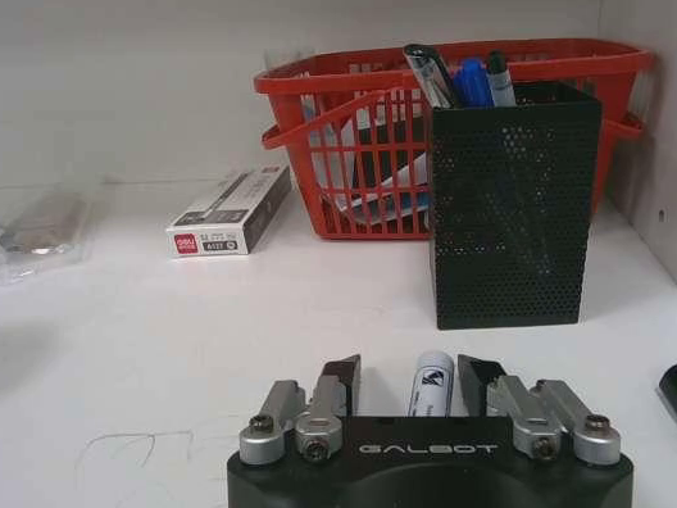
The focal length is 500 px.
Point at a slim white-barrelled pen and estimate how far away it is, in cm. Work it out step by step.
Pixel: (430, 381)
Edge pixels: (413, 382), (453, 386)
Apparent span = √((453 − 413)² + (386 − 382)²) = 40 px
True span ≈ 1.6 cm
Depth = focal length × true span ÷ apparent span = 500 × 1.6 ÷ 40 = 20.0 cm
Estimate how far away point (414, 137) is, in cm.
30.7
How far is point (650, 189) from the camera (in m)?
0.315
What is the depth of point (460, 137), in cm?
21.1
